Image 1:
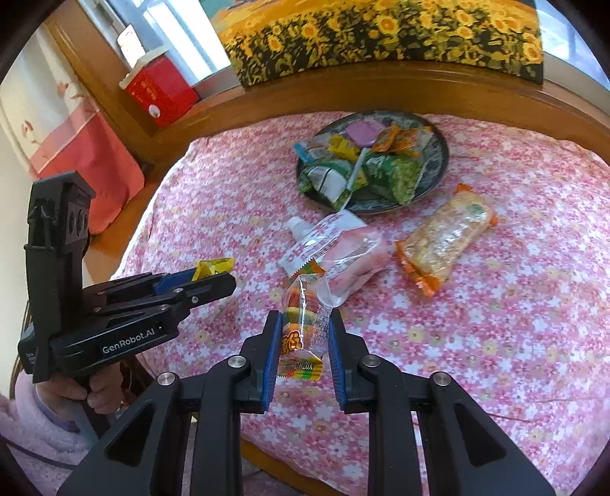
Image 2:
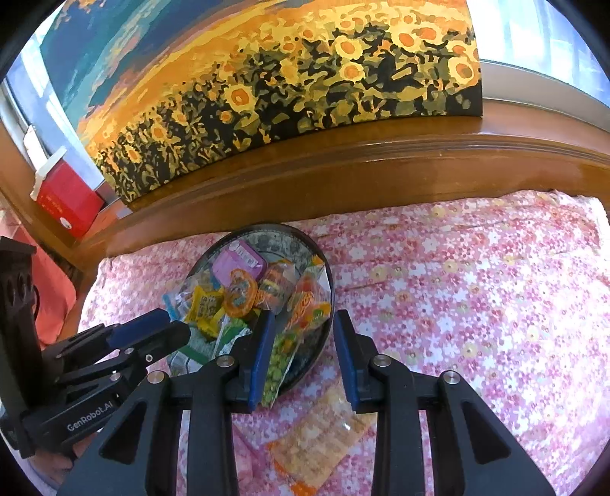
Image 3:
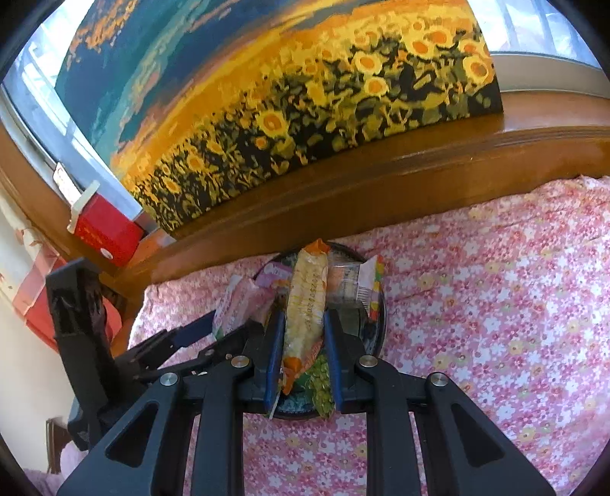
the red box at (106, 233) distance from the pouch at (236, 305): 20.1 inches
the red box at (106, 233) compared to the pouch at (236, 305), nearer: the pouch
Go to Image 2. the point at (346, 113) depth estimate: 6.9 inches
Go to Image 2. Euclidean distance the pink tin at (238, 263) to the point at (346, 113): 6.7 inches
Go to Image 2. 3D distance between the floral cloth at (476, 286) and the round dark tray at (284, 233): 7.0 inches
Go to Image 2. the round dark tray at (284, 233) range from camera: 8.8 inches
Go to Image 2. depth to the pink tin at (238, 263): 8.5 inches
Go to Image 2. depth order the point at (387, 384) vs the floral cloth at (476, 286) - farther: the floral cloth at (476, 286)
